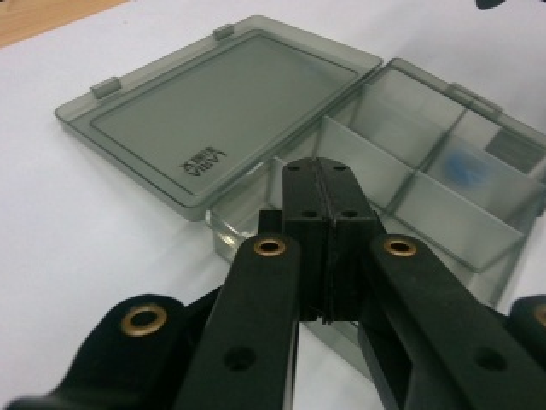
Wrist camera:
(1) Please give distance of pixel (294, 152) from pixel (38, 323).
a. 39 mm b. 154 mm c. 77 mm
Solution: b.
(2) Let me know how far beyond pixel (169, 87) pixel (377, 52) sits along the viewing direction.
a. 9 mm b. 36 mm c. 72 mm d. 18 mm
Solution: c.
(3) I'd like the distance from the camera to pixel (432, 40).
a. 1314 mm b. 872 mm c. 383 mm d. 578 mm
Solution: c.
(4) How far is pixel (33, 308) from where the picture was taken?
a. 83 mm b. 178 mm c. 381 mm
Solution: b.
